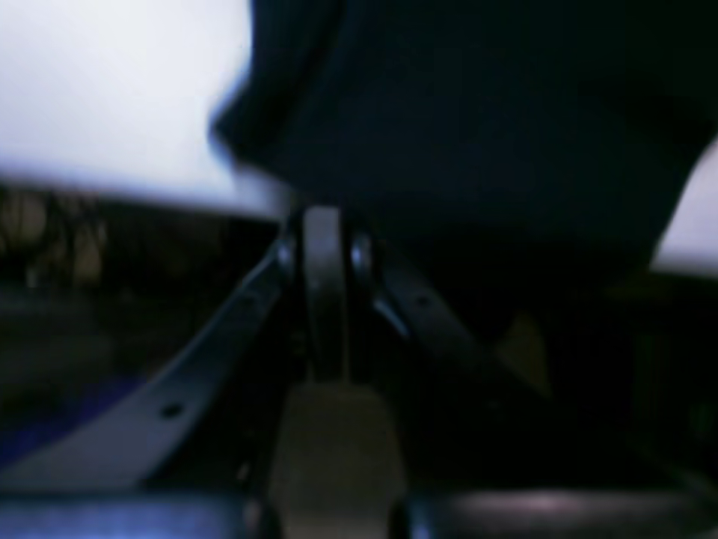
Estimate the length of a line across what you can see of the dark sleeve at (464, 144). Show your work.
Real size ≈ 22.1 cm
Edge pixels: (220, 144), (711, 144)
Size in the image = 711 - 220 = 491 px
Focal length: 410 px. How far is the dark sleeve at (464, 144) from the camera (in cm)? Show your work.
Depth = focal length * real size / size in the image = 410 * 22.1 / 491 = 18.5 cm
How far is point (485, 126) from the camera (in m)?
0.181
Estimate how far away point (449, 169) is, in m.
0.180
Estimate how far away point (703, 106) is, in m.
0.187
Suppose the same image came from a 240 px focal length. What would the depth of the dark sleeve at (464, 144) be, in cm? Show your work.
Depth = focal length * real size / size in the image = 240 * 22.1 / 491 = 10.8 cm
